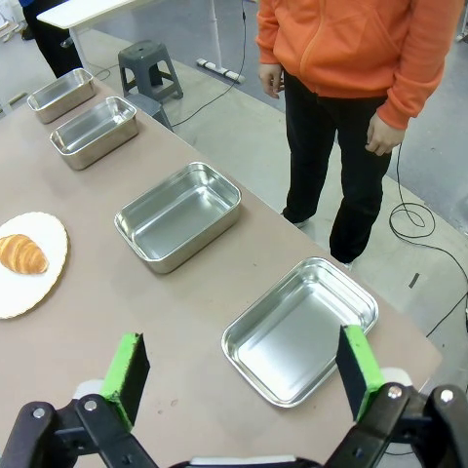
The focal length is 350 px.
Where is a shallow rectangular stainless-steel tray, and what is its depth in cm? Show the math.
Pixel: (283, 343)
Opposite edges: (248, 381), (350, 279)
Apparent size = sqrt((350 - 248)^2 + (381 - 279)^2) = 144 px
Physical size: about 18.4 cm
Distance = focal length * physical size / apparent size = 350 * 18.4 / 144 = 44.7 cm
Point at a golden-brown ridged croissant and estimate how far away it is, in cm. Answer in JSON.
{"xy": [14, 251], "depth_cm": 54.7}
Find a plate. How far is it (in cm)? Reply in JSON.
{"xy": [3, 292], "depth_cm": 53.3}
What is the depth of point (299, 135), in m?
1.112
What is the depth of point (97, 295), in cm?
52.4
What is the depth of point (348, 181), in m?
1.075
